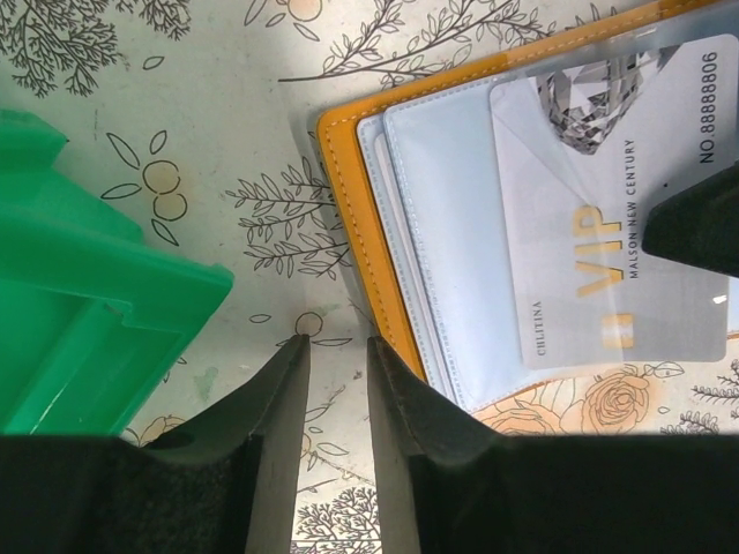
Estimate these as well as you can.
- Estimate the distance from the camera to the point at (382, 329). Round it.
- 15 centimetres
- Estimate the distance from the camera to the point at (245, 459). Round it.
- 6 centimetres
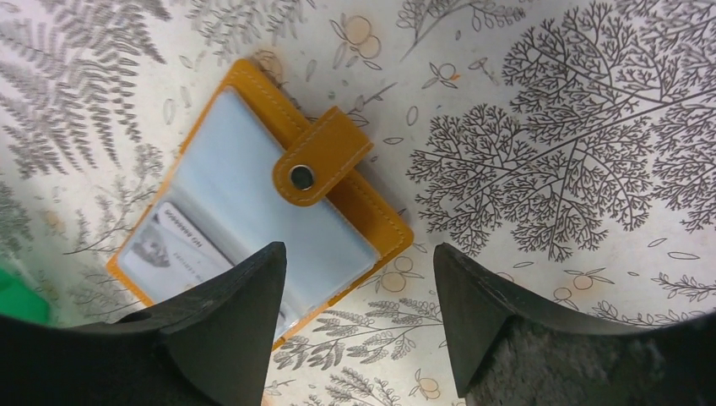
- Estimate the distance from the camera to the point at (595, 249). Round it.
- 14 centimetres
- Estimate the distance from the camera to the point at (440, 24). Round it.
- 13 centimetres
